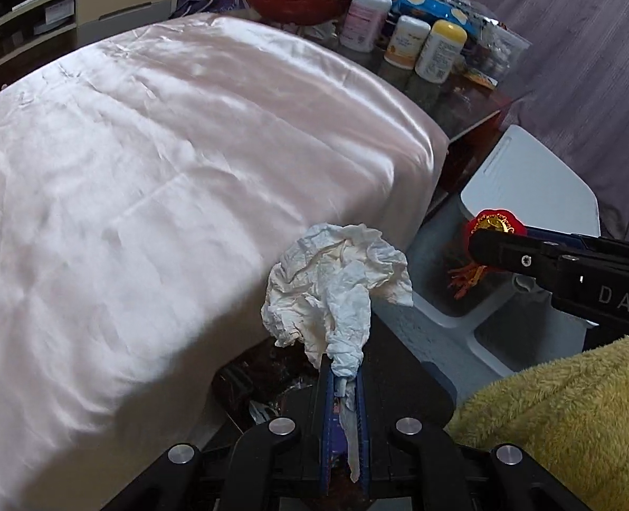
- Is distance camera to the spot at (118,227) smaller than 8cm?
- No.
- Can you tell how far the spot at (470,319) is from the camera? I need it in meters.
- 0.590m.
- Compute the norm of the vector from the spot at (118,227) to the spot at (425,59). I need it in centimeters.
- 46.4cm.
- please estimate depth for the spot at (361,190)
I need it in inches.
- 9.3in.
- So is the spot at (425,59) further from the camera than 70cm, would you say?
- No.
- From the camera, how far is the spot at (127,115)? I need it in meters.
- 0.246m.
